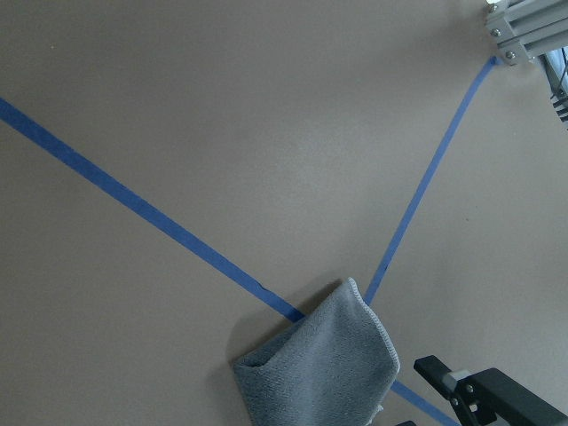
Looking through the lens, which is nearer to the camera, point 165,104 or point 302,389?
point 165,104

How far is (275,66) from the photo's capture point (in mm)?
322

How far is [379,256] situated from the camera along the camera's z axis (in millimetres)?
376

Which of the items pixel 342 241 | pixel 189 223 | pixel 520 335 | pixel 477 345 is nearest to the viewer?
pixel 189 223

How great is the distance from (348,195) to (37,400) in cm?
26.5

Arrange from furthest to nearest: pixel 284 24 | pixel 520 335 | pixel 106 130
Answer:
pixel 520 335 > pixel 284 24 > pixel 106 130

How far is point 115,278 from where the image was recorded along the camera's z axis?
26.5cm

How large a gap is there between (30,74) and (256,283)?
20.0 centimetres

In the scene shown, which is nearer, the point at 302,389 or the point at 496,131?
the point at 302,389

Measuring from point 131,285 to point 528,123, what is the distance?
47.6 centimetres

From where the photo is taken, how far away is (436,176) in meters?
0.41

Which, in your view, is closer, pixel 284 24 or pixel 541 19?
pixel 284 24

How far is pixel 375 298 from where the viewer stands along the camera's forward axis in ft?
1.23

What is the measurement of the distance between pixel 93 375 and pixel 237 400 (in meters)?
0.10

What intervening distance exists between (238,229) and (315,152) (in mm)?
93

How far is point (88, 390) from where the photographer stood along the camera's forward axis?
257mm

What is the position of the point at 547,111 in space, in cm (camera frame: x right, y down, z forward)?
(32.7, -12.8, 50.9)

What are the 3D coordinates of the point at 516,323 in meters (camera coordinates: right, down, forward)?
(0.271, 0.127, 0.479)

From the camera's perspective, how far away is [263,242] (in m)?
0.32

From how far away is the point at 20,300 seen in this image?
0.24 metres

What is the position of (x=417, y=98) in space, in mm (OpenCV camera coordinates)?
(129, -113, 399)

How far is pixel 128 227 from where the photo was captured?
26.9 centimetres

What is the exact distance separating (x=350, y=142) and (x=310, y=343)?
0.17 metres
